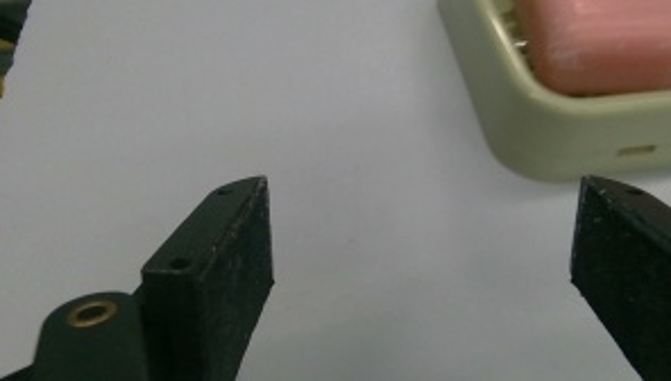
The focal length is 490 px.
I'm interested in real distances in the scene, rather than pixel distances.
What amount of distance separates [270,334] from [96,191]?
0.269ft

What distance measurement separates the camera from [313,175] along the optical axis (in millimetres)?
173

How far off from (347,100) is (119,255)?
98 millimetres

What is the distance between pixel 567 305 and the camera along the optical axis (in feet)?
0.461

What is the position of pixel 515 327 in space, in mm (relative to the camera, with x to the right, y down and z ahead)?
(52, 39, 138)

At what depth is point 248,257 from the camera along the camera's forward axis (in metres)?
0.086

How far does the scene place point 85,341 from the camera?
0.061 meters

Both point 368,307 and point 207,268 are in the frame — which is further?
point 368,307

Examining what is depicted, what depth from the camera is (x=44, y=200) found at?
0.174 metres

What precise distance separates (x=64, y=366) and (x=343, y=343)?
0.091 metres

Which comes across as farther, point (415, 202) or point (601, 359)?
point (415, 202)

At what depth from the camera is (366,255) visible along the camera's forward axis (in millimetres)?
154

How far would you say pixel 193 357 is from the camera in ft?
0.229

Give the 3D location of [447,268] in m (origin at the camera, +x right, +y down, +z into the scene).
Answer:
(0.035, 0.024, 0.150)

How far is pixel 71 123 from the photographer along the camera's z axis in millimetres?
194

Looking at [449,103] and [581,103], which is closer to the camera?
[581,103]

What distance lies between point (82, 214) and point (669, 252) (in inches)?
6.56
